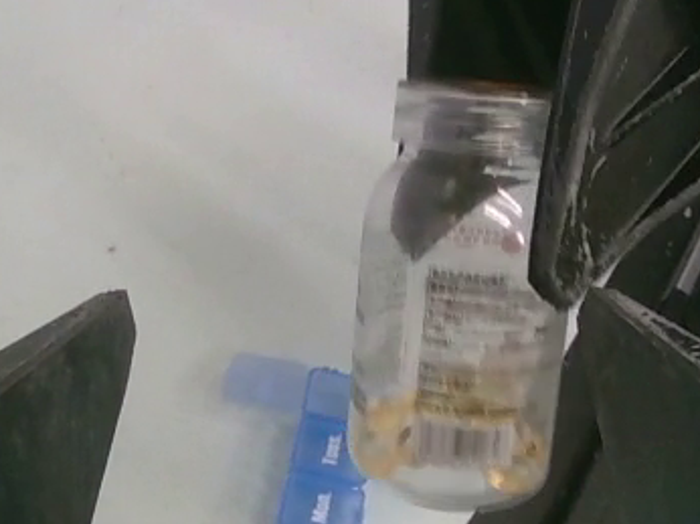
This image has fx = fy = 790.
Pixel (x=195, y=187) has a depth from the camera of 19.4 inches.
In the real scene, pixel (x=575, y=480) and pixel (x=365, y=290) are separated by 11.9 inches, point to point.
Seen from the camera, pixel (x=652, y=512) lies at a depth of 4.6 inches.
